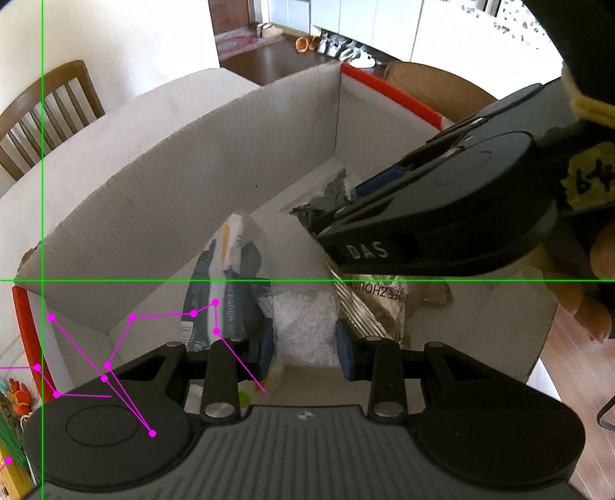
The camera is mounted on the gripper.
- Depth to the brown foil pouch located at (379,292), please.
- 174 millimetres.
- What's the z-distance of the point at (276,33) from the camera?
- 2040 millimetres, roughly.
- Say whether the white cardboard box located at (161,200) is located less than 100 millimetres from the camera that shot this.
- No
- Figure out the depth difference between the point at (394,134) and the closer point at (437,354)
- About 114 millimetres.
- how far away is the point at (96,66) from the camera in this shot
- Roughly 661 millimetres.
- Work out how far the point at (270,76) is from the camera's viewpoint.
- The camera is 1717 millimetres from the point at (270,76).
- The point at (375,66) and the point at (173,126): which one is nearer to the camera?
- The point at (173,126) is closest.
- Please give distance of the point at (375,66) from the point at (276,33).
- Just about 1040 millimetres.
